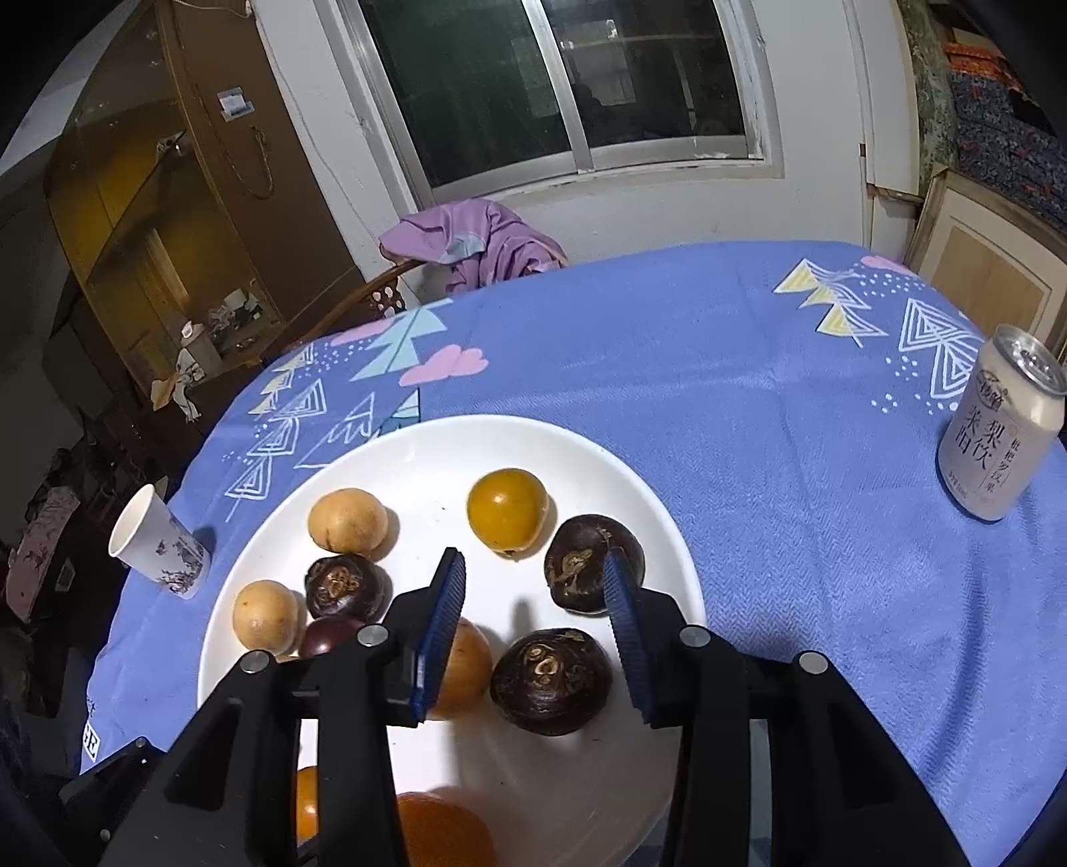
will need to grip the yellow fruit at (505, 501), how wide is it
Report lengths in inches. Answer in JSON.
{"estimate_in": 1.4}
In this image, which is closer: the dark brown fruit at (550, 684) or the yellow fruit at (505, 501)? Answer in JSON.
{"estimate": "dark brown fruit"}
